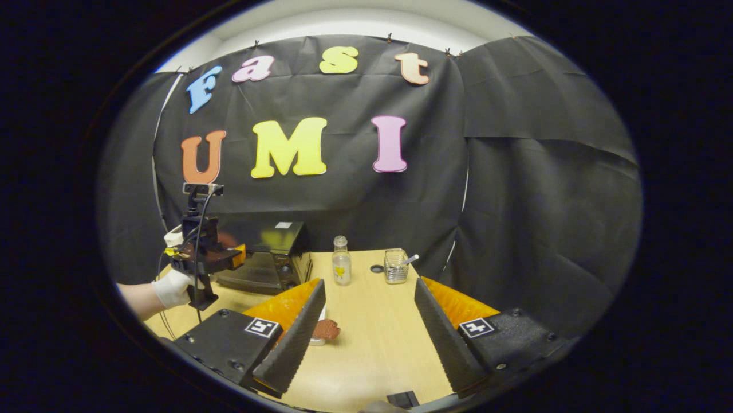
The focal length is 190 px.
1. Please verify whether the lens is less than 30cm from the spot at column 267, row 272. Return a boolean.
False
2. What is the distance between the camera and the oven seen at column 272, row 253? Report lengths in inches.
16.7in
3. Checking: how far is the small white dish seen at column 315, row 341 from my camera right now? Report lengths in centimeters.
30.5cm
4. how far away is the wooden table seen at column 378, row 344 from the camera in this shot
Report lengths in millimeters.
332mm
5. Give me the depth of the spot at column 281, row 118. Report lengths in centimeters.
68.0cm
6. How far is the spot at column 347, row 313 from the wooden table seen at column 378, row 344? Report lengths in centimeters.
14.0cm
